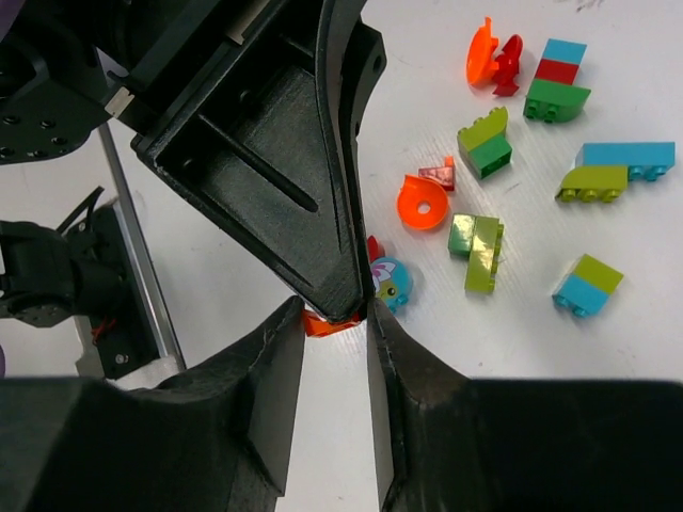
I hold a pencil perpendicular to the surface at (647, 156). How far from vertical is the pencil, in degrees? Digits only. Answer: 1
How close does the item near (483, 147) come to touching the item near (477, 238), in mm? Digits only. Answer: 35
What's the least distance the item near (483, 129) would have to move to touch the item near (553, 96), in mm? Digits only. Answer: 15
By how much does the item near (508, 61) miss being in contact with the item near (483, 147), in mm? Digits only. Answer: 29
